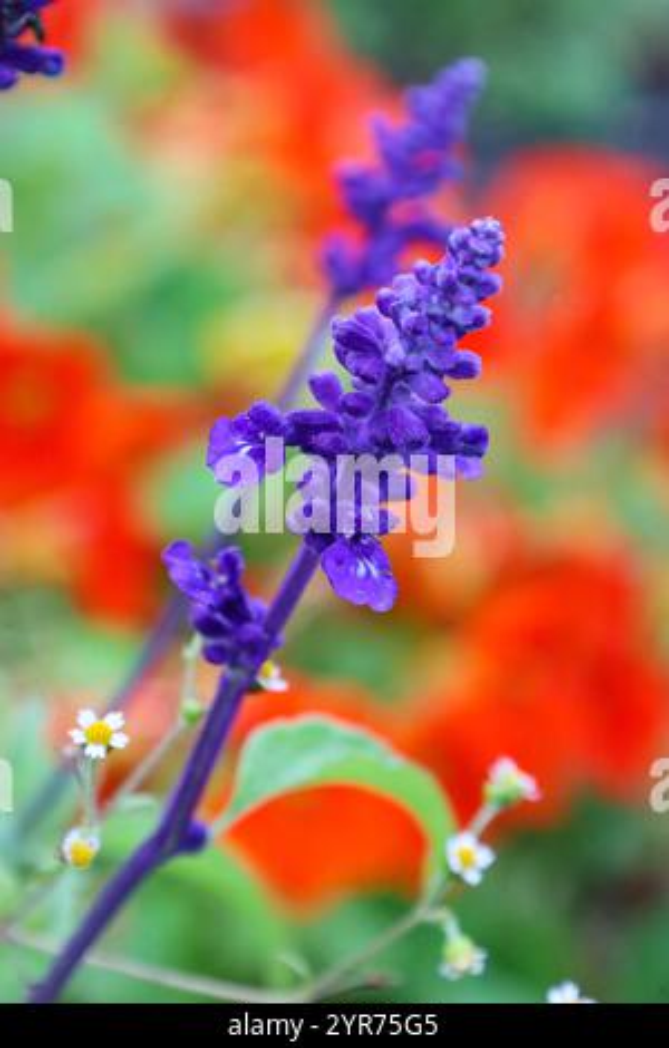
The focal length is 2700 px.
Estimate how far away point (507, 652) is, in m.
0.76
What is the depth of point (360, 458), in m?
0.40
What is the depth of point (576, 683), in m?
0.77
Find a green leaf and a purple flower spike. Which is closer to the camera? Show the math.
Green leaf: pixel (340, 765), depth ≈ 45.5 cm
Purple flower spike: pixel (402, 181), depth ≈ 51.9 cm
Comparison: 45.5 < 51.9
Answer: green leaf
